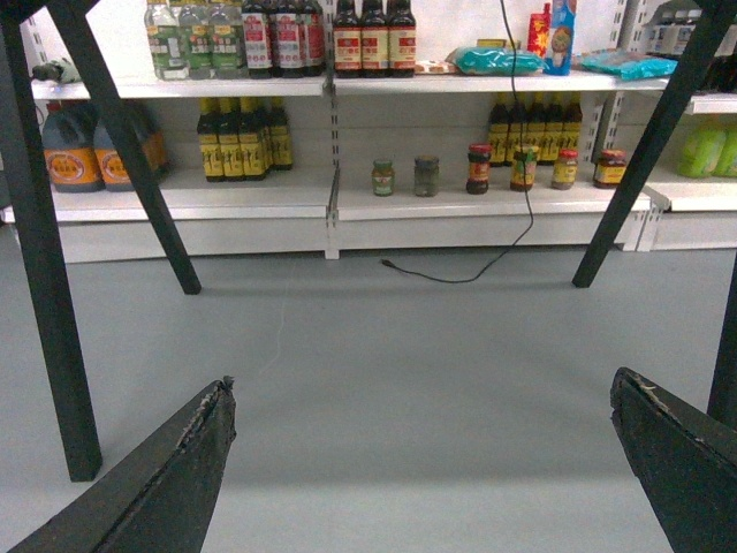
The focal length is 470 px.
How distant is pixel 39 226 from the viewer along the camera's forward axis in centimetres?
62.4

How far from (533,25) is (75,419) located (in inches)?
60.59

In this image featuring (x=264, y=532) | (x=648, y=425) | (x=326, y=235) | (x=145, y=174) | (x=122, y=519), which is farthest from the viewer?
(x=326, y=235)

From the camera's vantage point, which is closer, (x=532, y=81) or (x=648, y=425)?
(x=648, y=425)

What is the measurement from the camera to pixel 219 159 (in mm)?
1447

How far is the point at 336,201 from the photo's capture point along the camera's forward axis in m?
1.381

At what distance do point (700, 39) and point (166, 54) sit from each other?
1.195 metres

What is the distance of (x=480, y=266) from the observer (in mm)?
1358

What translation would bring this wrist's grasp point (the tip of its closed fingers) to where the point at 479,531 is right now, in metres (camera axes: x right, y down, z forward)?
(0.144, 0.337, 0.571)

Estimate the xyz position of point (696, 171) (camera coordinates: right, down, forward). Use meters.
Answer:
(1.026, -0.366, 1.467)

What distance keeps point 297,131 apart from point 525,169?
29.94 inches

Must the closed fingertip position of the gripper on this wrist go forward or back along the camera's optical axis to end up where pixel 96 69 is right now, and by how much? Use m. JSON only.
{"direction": "forward", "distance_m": 0.674}

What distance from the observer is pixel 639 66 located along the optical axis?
3.888 ft

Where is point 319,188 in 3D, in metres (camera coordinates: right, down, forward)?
(-0.170, -0.299, 1.430)

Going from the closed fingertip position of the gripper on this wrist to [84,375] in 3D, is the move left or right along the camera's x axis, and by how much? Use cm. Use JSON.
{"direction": "left", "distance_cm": 46.6}

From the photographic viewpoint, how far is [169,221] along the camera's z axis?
1.070 metres

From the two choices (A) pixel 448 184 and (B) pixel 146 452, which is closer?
(B) pixel 146 452

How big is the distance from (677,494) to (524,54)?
1.330 meters

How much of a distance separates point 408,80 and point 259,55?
0.404 meters

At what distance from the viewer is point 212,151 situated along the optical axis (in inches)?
56.41

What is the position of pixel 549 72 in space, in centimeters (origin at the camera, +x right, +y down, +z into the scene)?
(47.9, -58.5, 126.2)

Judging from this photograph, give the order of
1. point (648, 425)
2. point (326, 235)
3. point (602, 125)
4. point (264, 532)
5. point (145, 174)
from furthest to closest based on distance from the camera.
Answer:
point (602, 125), point (326, 235), point (145, 174), point (264, 532), point (648, 425)

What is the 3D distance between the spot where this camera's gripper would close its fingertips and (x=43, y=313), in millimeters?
748

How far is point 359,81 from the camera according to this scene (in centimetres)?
118.8

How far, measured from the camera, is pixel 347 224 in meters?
1.332

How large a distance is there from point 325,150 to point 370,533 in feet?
4.153
